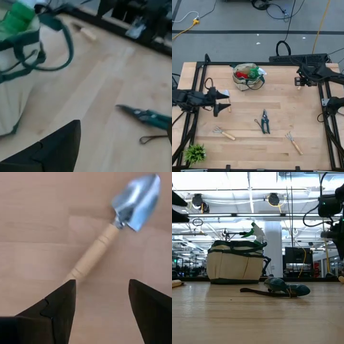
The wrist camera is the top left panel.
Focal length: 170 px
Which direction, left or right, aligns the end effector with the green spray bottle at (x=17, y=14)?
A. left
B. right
A
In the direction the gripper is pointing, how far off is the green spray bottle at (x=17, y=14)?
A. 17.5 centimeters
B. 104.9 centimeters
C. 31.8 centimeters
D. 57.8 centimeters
A
